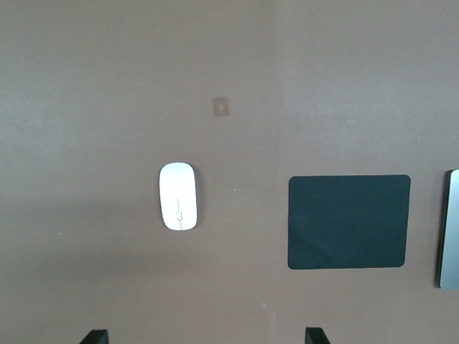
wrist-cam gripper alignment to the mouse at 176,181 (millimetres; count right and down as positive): (-76, -73)
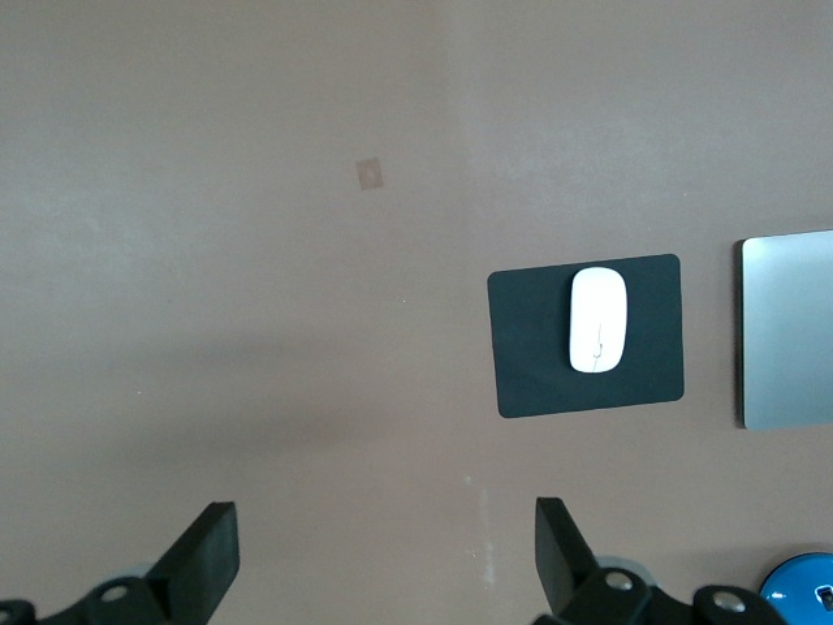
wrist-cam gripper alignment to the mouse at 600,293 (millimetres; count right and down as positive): (+197, -56)
